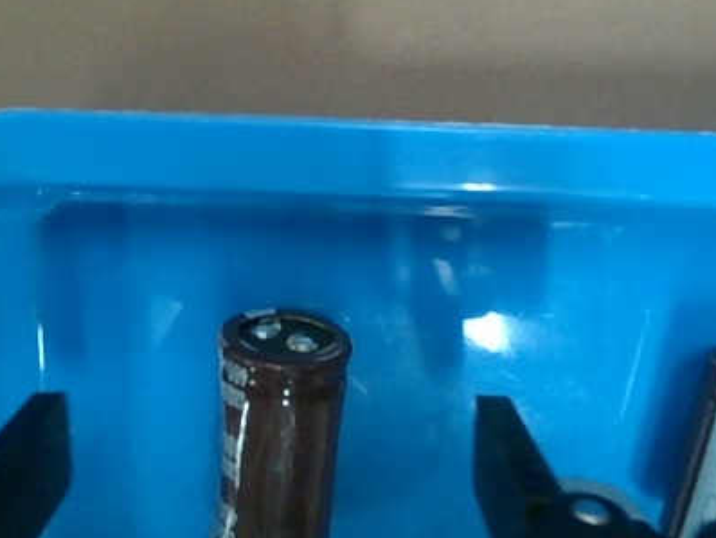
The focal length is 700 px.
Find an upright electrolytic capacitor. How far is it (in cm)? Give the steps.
Pixel: (277, 445)
Edges: (222, 451), (337, 459)
Size in pixels = √((337 − 222)² + (459 − 451)²) = 115 px
Actual size ≈ 2.4 cm
Distance = focal length × actual size / size in pixels = 700 × 2.4 / 115 = 14.6 cm
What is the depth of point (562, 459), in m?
0.17
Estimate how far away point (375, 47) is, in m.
0.16
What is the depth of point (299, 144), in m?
0.13
